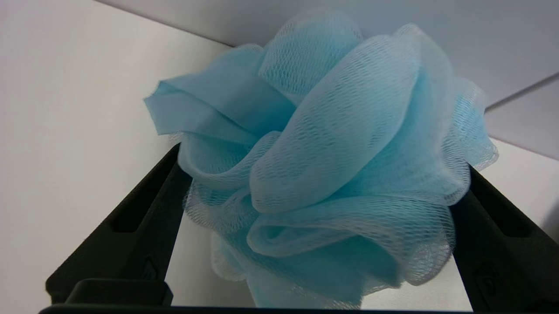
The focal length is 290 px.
further back: the surface at (41, 25) or the surface at (453, 286):
surface at (41, 25)
the surface at (31, 240) depth from viewpoint (mm):
197
the surface at (98, 113) depth (from camera) (mm):
221
dist the surface at (41, 25) to the surface at (98, 113) (mm):
96
distance from camera to the surface at (20, 93) (mm):
223
true distance the surface at (107, 105) to the surface at (194, 61) (mm):
76
